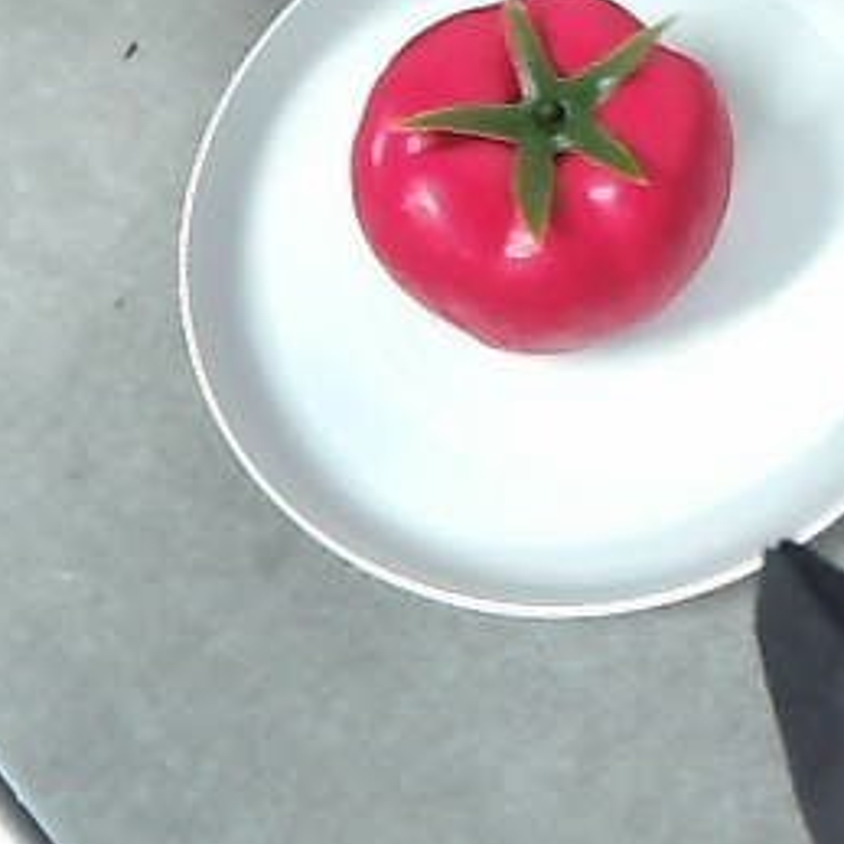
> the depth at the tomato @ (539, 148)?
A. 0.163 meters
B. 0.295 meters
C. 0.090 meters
B
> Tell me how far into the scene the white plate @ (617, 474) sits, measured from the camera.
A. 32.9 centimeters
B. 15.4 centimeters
A
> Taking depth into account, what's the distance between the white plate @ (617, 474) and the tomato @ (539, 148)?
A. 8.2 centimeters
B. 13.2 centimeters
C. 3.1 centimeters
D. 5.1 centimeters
A
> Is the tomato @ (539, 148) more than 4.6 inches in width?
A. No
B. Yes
A
